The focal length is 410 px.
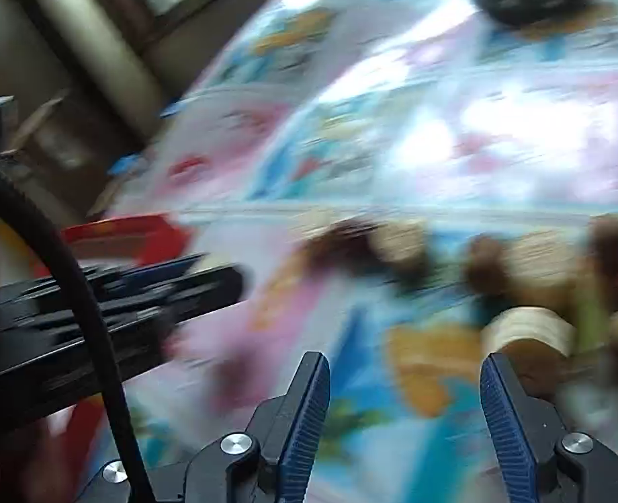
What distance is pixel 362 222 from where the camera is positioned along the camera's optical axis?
0.691ft

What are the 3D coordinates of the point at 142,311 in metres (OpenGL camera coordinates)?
(-0.065, -0.022, -0.149)

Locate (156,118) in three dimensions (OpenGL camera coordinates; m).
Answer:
(-0.802, 0.660, -1.939)

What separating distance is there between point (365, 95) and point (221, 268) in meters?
0.214

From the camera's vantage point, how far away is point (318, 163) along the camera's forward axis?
30.2 centimetres

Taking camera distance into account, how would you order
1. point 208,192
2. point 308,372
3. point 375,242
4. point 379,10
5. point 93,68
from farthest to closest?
1. point 93,68
2. point 379,10
3. point 208,192
4. point 375,242
5. point 308,372

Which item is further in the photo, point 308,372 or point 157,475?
point 308,372

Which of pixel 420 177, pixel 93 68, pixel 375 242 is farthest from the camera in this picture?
pixel 93 68

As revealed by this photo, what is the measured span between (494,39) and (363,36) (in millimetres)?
150

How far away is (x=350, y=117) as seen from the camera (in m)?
0.322

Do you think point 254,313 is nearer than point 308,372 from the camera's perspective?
No

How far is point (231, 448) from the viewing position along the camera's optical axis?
0.078 meters

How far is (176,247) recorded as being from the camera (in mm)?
321

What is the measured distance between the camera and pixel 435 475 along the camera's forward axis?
129 mm

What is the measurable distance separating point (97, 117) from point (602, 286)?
2099mm

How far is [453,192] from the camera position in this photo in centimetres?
20.9

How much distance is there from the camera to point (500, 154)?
207 millimetres

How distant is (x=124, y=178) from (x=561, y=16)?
20.35 inches

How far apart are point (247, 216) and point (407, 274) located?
0.153 metres

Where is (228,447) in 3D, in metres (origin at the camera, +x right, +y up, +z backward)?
(-0.018, -0.040, -0.079)

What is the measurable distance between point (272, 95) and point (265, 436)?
0.381 metres

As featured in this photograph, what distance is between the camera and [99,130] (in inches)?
69.62

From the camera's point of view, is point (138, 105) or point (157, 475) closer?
point (157, 475)
